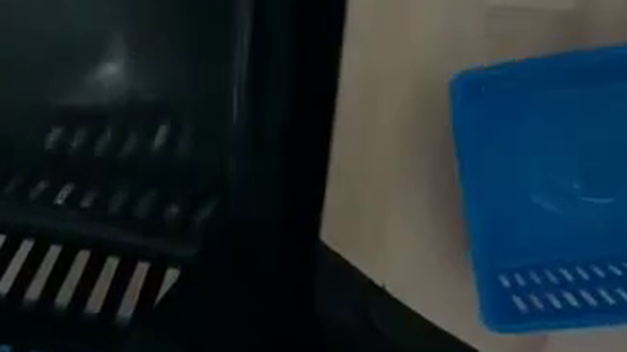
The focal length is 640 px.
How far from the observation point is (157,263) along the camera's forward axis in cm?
19.3

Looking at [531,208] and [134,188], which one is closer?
[134,188]

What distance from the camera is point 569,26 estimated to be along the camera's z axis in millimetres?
330

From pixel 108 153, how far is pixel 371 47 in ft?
0.571

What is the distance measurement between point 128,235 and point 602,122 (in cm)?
24.4

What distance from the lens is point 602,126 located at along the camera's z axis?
333mm

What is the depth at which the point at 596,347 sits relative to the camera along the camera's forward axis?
0.346 m

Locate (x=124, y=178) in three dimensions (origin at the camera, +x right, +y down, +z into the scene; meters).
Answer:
(-0.062, 0.001, 0.202)

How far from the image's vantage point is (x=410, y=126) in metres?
0.336

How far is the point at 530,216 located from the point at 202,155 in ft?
0.657

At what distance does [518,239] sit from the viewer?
339 millimetres

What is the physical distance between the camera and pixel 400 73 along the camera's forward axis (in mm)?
333

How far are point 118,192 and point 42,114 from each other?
0.036 m

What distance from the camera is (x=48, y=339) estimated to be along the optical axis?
6.62 inches

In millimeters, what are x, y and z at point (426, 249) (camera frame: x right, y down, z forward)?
(56, 37, 342)

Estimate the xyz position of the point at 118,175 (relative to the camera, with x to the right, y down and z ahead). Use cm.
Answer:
(-6.4, 0.0, 20.2)

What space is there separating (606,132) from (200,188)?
221 millimetres

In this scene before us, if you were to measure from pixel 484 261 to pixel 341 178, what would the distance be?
0.258 ft

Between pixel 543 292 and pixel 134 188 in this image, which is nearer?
pixel 134 188

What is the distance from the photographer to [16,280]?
0.180 metres

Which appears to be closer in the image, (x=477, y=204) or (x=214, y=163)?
(x=214, y=163)
